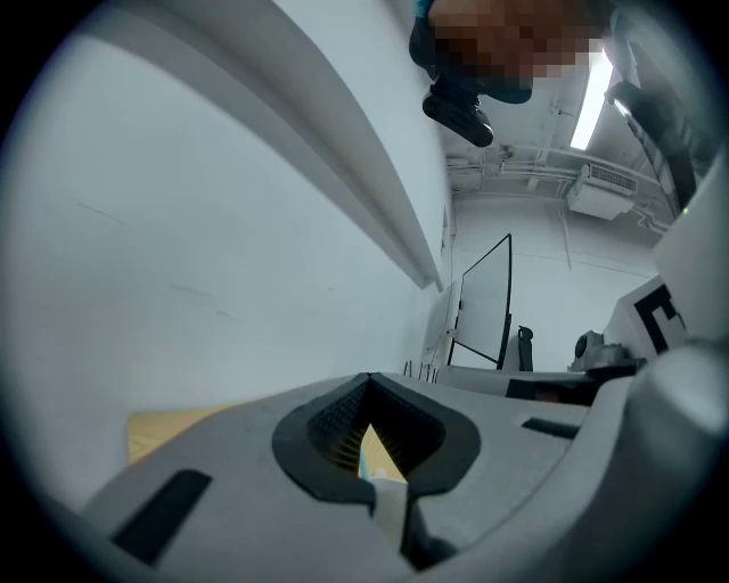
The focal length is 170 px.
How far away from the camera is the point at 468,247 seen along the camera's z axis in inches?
93.46

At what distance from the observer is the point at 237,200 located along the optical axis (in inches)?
11.20

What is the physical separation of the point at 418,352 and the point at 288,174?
189.4cm

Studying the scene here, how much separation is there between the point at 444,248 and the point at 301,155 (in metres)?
2.11

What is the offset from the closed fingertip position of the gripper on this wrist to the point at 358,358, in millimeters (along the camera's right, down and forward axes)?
(-43, 283, 695)

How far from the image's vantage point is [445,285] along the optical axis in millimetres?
2384

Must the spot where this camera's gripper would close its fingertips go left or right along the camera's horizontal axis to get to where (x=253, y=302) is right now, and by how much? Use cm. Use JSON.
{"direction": "left", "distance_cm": 26.3}

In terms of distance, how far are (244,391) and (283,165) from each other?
0.57 meters

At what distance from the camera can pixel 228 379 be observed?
0.30m

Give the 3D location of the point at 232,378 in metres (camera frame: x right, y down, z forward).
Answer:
(-0.304, 0.205, 0.311)

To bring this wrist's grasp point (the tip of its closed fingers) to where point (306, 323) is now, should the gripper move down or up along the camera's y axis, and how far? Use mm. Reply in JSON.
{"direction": "down", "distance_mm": 52}

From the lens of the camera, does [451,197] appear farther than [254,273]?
Yes

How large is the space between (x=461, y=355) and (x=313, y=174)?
2.47 meters

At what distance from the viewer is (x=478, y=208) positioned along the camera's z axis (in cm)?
236.4

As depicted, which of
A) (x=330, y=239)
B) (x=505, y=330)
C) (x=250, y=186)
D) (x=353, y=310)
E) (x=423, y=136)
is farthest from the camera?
(x=505, y=330)

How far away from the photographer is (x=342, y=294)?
64.0 cm

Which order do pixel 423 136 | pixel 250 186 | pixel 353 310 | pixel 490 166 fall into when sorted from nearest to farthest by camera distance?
pixel 250 186
pixel 353 310
pixel 423 136
pixel 490 166

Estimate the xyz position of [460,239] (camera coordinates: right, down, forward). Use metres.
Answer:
(1.498, -0.784, 2.452)

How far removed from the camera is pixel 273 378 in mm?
411

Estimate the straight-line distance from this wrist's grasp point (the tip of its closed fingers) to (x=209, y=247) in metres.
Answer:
0.36

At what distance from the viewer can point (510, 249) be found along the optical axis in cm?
100.4

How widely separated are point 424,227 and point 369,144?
599 mm

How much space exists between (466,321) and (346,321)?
1.66m

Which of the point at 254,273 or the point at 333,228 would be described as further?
the point at 333,228

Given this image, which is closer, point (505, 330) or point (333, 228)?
point (333, 228)

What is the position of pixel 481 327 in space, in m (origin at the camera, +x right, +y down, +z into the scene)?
(1.022, 0.336, 1.336)

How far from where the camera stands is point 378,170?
0.54 m
